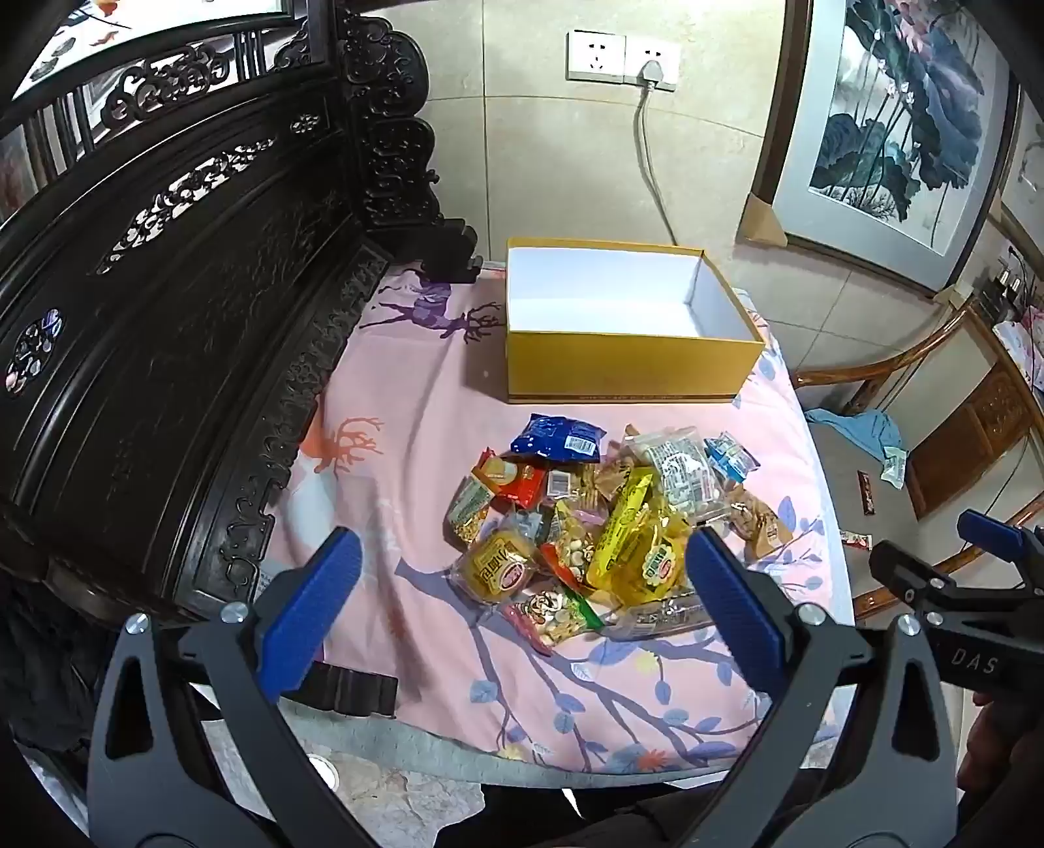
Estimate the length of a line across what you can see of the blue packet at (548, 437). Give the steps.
Real size ≈ 8.5 cm
Endpoints: (521, 432), (599, 447)
Size in the image = √((599 − 521)² + (447 − 432)²) = 79 px
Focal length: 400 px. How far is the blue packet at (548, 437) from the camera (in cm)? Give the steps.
Distance = focal length × real size / size in the image = 400 × 8.5 / 79 = 43.0 cm
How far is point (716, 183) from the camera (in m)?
0.561
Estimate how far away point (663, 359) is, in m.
0.455
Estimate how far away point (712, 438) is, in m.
0.456
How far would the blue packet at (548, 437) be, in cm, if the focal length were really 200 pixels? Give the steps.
Distance = focal length × real size / size in the image = 200 × 8.5 / 79 = 21.5 cm
